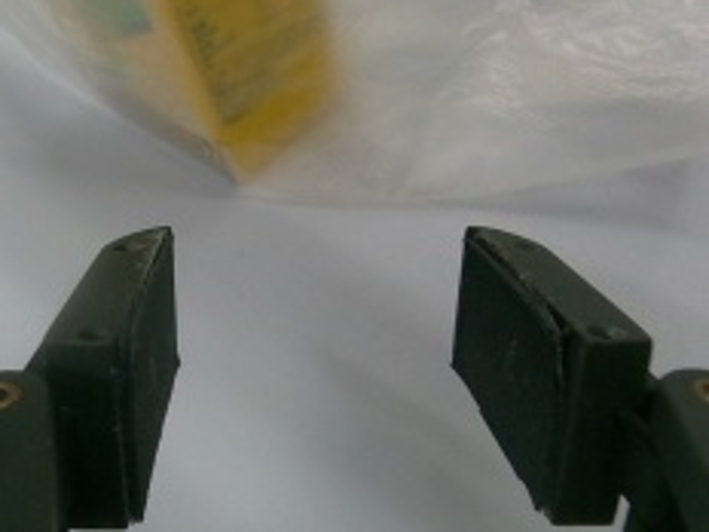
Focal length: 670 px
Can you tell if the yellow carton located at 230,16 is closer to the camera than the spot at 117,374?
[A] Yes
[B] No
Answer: B
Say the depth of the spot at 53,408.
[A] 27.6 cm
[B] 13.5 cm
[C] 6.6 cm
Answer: C
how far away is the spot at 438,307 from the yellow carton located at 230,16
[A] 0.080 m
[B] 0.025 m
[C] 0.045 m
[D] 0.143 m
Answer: A
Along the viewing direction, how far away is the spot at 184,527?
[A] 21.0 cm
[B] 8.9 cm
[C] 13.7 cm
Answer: C
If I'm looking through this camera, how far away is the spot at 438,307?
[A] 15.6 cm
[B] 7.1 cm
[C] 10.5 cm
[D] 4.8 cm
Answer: A
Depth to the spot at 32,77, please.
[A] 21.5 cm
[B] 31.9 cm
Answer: A
